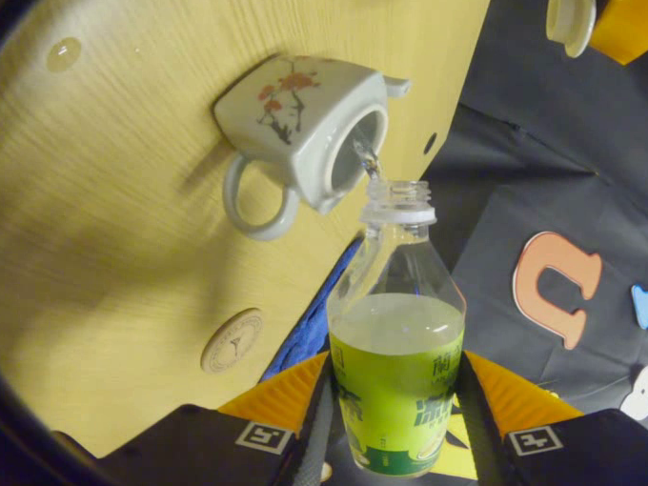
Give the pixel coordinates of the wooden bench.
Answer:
(106, 253)

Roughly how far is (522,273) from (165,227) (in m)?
0.812

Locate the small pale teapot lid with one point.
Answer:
(571, 18)

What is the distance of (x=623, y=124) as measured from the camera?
53.8 cm

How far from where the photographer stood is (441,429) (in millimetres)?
116

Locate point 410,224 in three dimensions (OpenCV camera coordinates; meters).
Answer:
(0.032, -0.008, 0.110)

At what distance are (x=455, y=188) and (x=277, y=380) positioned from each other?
31.69 inches

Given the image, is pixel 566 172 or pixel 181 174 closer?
pixel 181 174

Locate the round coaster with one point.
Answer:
(232, 340)

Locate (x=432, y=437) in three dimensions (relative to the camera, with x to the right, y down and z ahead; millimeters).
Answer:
(43, 108, 112)

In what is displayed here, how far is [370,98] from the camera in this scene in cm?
10.7

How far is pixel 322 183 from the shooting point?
0.362 ft

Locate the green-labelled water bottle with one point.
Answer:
[394, 349]

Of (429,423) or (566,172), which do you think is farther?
(566,172)

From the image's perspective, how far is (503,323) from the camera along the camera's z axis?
63.0 centimetres

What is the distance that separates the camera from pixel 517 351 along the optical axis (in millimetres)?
601

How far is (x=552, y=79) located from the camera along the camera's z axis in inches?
23.81

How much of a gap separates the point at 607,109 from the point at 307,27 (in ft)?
3.334

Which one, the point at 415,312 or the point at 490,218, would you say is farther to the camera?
the point at 490,218

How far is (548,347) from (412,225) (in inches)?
31.26

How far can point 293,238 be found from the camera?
285mm
